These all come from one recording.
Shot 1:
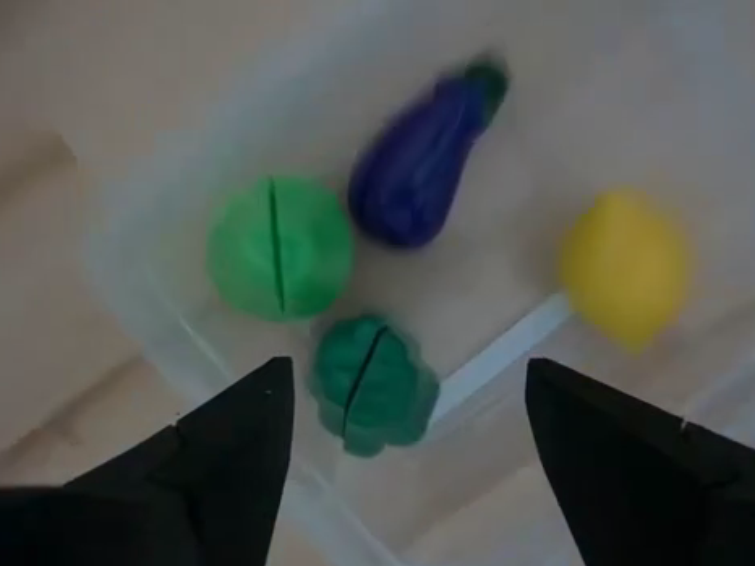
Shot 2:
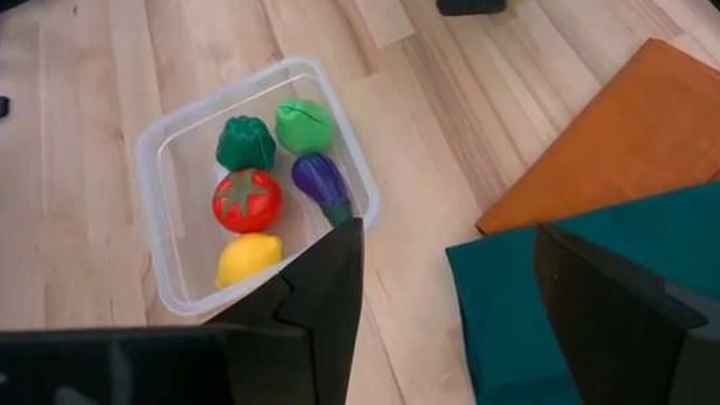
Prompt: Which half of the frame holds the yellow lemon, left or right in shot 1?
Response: Right

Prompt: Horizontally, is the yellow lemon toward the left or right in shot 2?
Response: Left

